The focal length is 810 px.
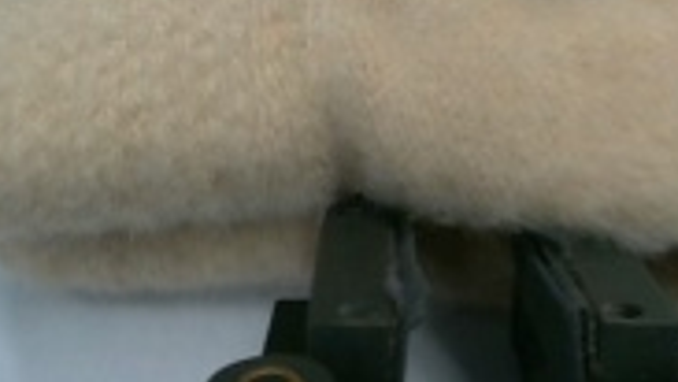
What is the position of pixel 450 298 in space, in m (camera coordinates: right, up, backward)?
(0.014, -0.013, -0.100)

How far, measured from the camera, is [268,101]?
3.90 inches

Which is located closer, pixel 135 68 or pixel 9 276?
pixel 135 68

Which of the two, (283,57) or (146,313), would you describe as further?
(146,313)

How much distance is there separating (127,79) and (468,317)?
5.2 centimetres

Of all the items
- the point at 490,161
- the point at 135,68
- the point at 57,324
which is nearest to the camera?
the point at 490,161

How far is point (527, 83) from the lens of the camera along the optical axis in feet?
0.277

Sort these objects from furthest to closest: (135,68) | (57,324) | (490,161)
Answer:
(57,324) → (135,68) → (490,161)

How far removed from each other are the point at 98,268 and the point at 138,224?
2.8cm

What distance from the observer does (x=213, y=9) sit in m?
0.106

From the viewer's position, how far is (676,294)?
9.1 centimetres

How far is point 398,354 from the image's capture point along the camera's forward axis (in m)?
0.072

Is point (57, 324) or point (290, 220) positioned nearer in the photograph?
point (290, 220)

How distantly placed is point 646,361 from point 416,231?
0.035 m

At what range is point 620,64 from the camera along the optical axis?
0.085 metres

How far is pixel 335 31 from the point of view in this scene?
0.103 meters

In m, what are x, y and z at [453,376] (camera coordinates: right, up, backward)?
(0.016, -0.026, -0.111)

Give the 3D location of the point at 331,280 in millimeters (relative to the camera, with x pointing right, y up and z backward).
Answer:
(-1, -9, -78)

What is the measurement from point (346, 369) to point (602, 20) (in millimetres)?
48

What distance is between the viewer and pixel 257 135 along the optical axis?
9.7 cm

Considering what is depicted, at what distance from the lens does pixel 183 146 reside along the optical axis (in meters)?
0.102

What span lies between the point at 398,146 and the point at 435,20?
0.015 meters
